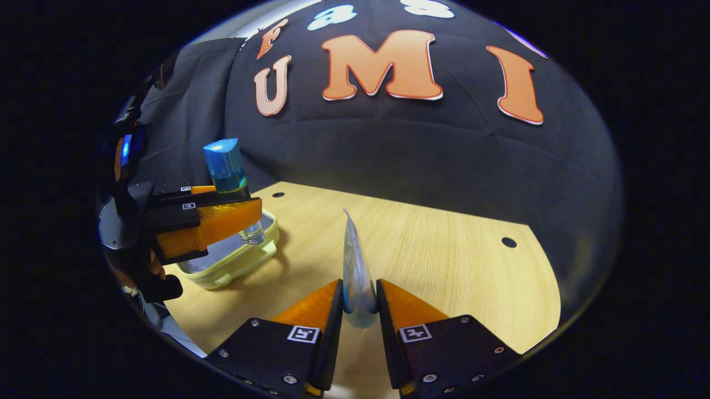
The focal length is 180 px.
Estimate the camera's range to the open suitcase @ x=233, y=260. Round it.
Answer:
Roughly 0.24 meters.
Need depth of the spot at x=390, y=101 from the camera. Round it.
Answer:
0.39 meters from the camera.
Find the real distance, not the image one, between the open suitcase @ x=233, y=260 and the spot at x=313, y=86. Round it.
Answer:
approx 0.59 meters
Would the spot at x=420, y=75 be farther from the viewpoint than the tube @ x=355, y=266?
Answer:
yes
